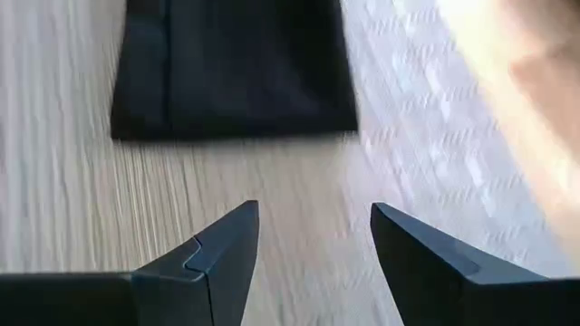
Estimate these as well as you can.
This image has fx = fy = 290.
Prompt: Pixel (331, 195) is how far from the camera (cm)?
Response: It's 15.2 cm away.

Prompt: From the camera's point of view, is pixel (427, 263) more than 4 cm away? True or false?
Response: true

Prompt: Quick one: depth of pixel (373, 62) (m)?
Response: The camera is 0.171 m from pixel (373, 62).

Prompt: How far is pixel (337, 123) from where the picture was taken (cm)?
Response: Roughly 16.0 cm.

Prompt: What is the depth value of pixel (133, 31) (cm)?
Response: It's about 17.7 cm away.

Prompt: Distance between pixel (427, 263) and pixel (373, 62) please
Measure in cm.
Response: I'd say 13.2 cm.

